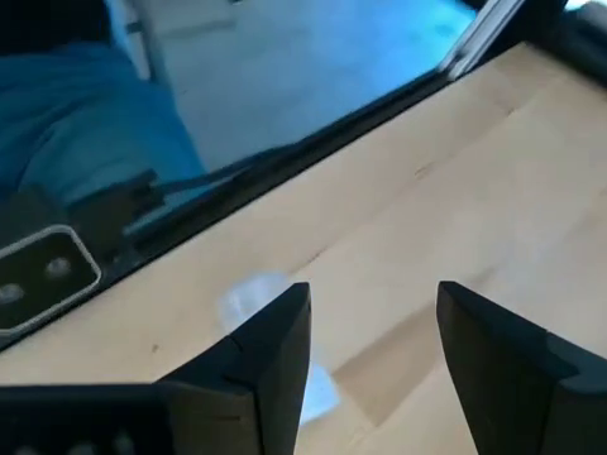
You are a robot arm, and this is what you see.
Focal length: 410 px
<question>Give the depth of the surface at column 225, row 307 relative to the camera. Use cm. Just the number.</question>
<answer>20.3</answer>
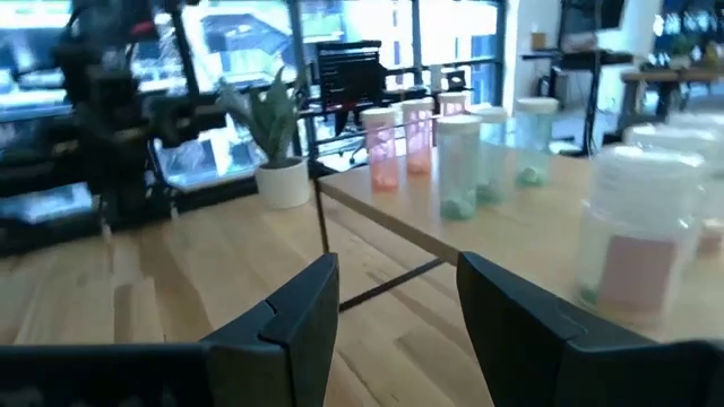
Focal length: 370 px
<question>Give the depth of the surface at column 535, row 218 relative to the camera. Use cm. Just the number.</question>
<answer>22.6</answer>
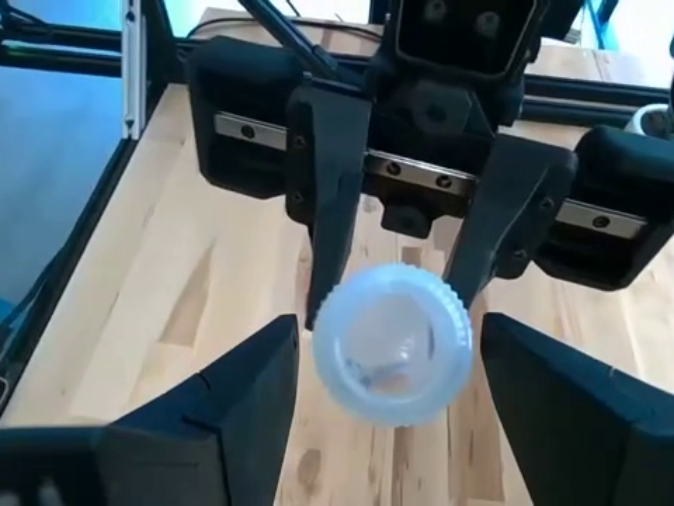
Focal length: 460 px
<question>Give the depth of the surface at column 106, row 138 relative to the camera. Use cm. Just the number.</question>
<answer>53.9</answer>
